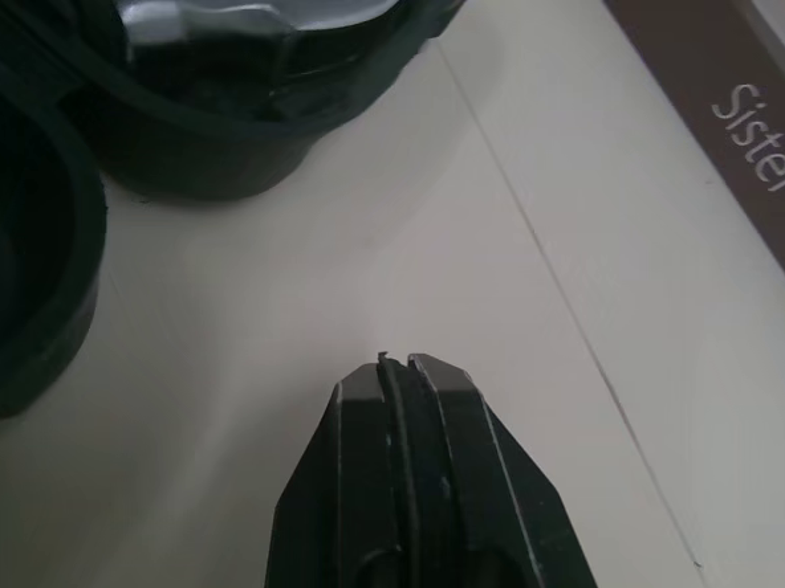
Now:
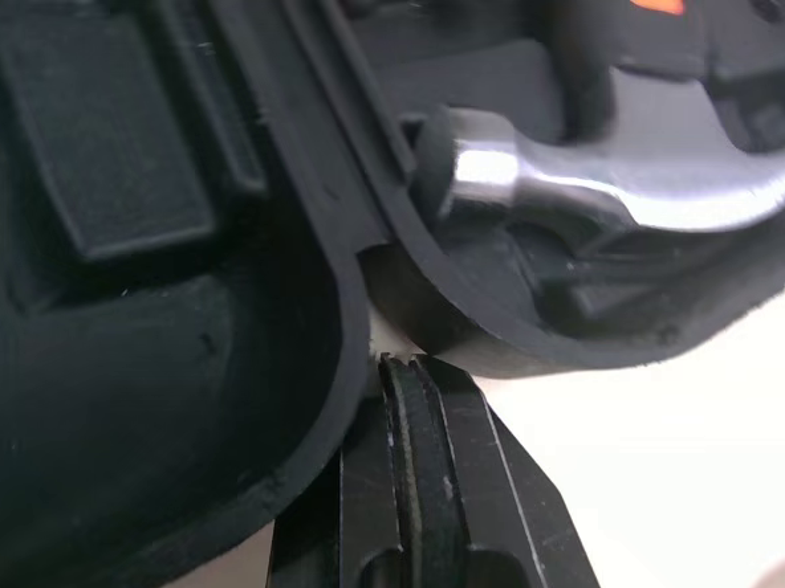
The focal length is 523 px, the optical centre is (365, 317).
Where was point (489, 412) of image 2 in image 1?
on the gripper
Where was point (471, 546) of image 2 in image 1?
on the gripper
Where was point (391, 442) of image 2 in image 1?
on the gripper
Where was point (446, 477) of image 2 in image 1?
on the gripper
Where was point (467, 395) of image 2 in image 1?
on the gripper
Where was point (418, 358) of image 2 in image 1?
on the gripper
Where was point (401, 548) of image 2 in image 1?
on the gripper
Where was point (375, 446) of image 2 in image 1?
on the gripper
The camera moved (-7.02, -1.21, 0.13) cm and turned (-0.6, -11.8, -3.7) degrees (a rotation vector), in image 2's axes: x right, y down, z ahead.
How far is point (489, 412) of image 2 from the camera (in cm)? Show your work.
In image 1: it moves with the camera, so can't triangulate
Estimated depth: about 7.3 cm
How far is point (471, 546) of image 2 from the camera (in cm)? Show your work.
In image 1: it moves with the camera, so can't triangulate
Estimated depth: about 5.6 cm
